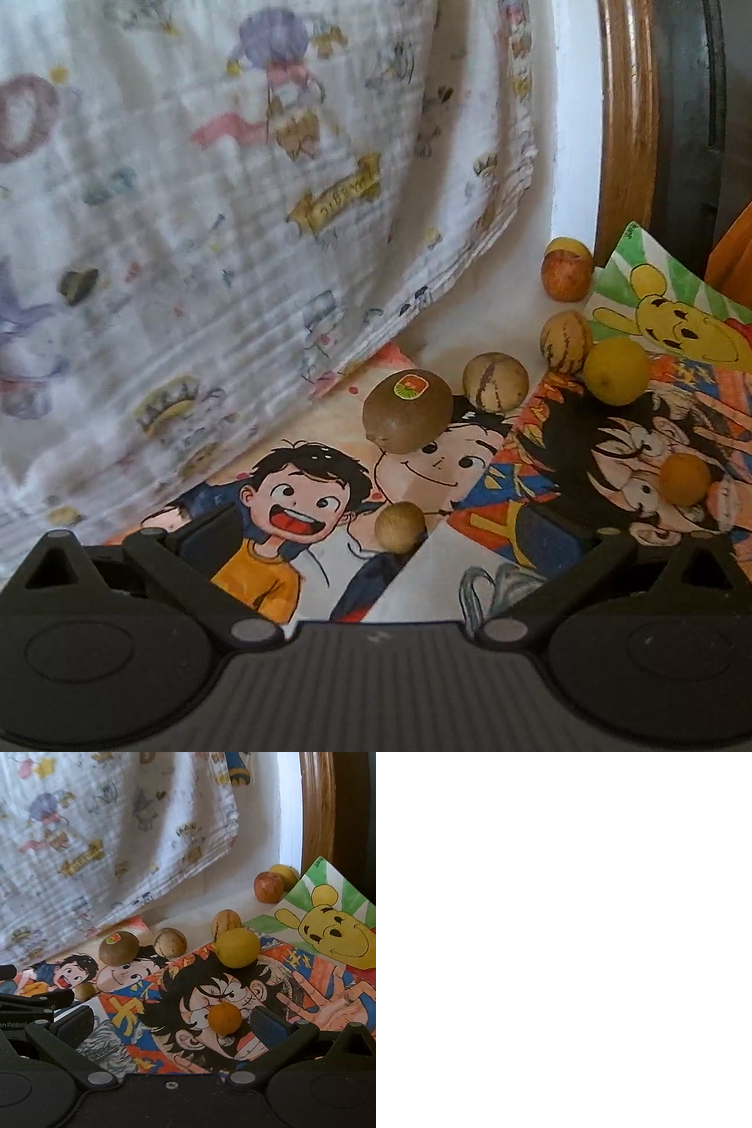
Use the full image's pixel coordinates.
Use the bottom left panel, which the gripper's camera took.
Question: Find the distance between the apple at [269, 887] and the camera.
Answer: 45 centimeters or so.

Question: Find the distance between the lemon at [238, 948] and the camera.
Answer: 32 centimeters or so.

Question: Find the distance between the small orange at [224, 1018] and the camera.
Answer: 25 centimeters or so.

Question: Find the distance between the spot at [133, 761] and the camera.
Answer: 27 centimeters or so.

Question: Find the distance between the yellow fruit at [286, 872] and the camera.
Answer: 49 centimeters or so.

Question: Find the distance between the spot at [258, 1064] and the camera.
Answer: 6 centimeters or so.

